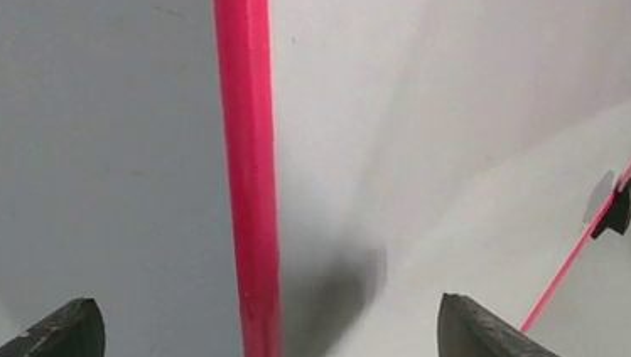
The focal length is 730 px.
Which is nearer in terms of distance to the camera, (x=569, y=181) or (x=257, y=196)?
(x=257, y=196)

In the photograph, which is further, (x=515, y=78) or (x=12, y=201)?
(x=12, y=201)

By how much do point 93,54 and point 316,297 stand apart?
177 millimetres

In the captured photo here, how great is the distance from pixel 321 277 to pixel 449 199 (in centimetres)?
5.5

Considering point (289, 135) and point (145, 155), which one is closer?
point (289, 135)

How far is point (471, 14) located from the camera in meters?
0.15

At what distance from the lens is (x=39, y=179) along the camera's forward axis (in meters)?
0.24

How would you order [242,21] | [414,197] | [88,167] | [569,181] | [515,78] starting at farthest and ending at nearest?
[569,181]
[88,167]
[515,78]
[414,197]
[242,21]

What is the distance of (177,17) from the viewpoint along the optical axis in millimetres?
306

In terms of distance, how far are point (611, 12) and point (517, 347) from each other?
0.591 ft

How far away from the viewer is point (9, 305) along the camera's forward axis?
216mm

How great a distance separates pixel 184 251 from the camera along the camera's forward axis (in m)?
0.26

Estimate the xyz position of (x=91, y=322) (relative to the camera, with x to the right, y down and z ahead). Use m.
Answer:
(-0.043, 0.028, 0.135)

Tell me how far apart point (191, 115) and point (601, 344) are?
0.818ft

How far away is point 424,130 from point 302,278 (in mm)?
43

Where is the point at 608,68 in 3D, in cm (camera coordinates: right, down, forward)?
(10.8, -4.1, 27.8)

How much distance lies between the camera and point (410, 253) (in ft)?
0.55

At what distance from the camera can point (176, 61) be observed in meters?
0.30

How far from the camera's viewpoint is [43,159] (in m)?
0.24

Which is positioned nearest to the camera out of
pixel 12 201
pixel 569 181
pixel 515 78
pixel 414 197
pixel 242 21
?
pixel 242 21

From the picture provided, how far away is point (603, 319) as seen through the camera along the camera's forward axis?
397mm

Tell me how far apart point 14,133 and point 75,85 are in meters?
0.03

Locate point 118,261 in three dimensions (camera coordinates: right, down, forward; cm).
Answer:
(-6.8, 2.9, 24.4)
